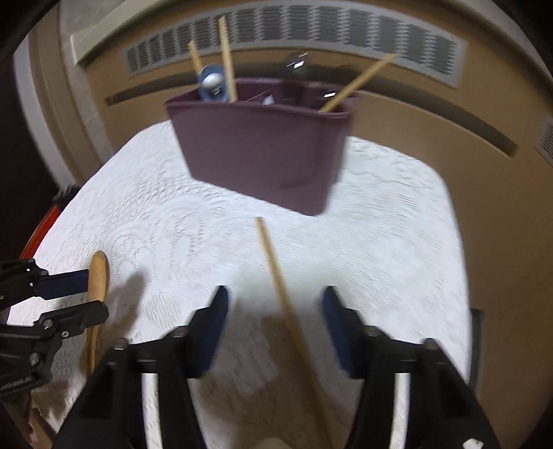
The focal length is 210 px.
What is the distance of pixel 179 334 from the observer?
0.07 meters

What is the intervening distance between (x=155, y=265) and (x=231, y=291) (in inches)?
3.17

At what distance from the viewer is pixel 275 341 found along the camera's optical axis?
0.445ft

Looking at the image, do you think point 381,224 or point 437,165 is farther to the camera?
point 437,165

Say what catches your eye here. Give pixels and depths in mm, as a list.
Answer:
- chopstick (277, 276): 166 mm

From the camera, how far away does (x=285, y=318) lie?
0.15m

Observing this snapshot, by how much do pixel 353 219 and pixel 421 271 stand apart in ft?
0.28

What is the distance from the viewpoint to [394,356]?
0.06m

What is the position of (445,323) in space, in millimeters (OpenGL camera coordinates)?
(147, -77, -128)

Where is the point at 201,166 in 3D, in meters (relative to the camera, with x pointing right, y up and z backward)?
(-0.083, 0.076, -0.222)

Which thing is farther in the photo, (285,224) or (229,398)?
(285,224)

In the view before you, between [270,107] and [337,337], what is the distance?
14.8cm

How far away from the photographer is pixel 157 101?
1.068 ft

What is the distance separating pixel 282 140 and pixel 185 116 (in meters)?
0.10

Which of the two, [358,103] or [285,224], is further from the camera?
[358,103]

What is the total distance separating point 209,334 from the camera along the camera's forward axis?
0.08 m

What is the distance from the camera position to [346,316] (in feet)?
0.29

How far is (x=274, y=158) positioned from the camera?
168mm
